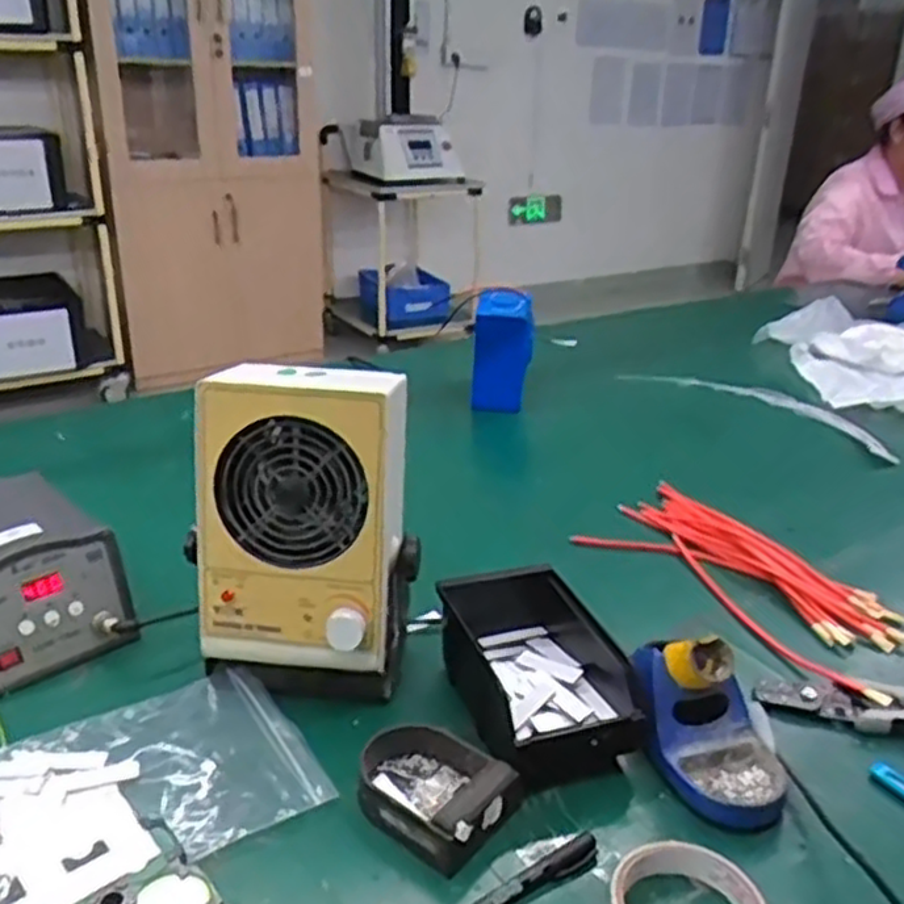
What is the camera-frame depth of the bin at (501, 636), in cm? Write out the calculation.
Edge pixels: (512, 570), (562, 783)
Real size across the view ~ 17.3 cm
Size in pixels = sqrt((562 - 512)**2 + (783 - 570)**2) = 219 px
Focal length ~ 870 px
Distance = focal length * real size / size in pixels = 870 * 17.3 / 219 = 68.7 cm
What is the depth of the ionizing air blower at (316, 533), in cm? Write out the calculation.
Edge pixels: (305, 366), (307, 695)
Real size across the view ~ 25.8 cm
Size in pixels = sqrt((307 - 305)**2 + (695 - 366)**2) = 329 px
Distance = focal length * real size / size in pixels = 870 * 25.8 / 329 = 68.2 cm
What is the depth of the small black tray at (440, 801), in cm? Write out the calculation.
Edge pixels: (370, 739), (496, 831)
Real size across the view ~ 10.6 cm
Size in pixels = sqrt((496 - 370)**2 + (831 - 739)**2) = 156 px
Distance = focal length * real size / size in pixels = 870 * 10.6 / 156 = 59.1 cm
